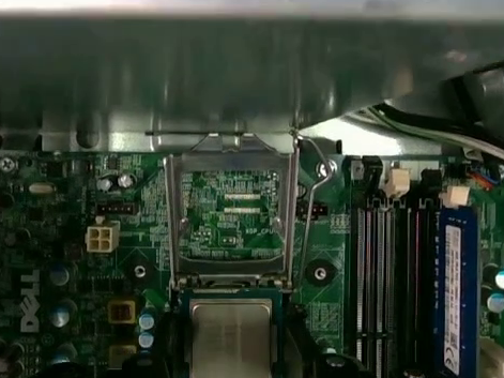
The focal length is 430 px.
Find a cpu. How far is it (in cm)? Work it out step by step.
Pixel: (230, 345)
Endpoints: (192, 343), (272, 343)
Apparent size = 272 - 192 = 80 px
True size: about 2.9 cm
Depth = focal length * true size / apparent size = 430 * 2.9 / 80 = 15.6 cm
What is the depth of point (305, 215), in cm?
17.1
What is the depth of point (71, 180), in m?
0.177
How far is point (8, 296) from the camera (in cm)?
17.7
